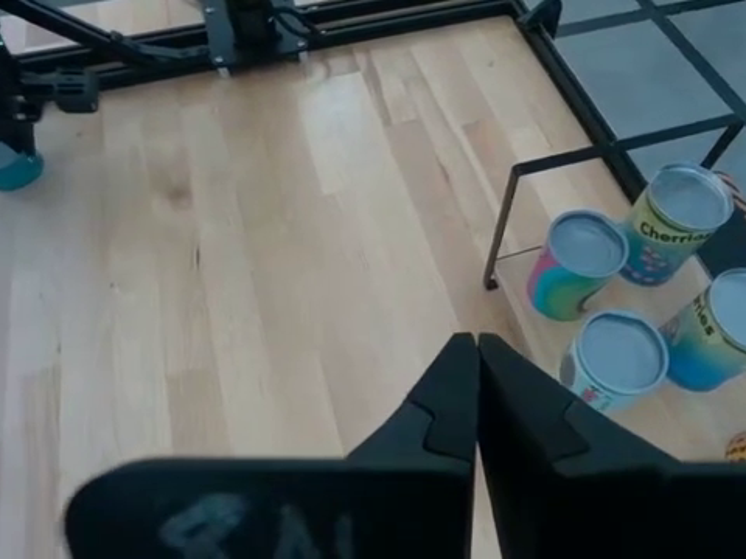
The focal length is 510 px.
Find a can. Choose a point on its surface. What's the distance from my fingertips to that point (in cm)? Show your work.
Where the fingertips would meet: at (471, 363), depth ≈ 10.9 cm
Can: at (683, 208), depth ≈ 40.6 cm
Ahead = object depth - fingertip depth = 40.6 - 10.9 = 29.7 cm
Right of the fingertips ≈ 20.1 cm
Down from the fingertips ≈ -7.4 cm
Total distance = sqrt(ahead^2 + right^2 + down^2) = sqrt(29.7^2 + 20.1^2 + (-7.4)^2) = 36.6 cm
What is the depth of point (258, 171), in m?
0.59
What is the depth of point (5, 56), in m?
0.48
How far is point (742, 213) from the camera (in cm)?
159.3
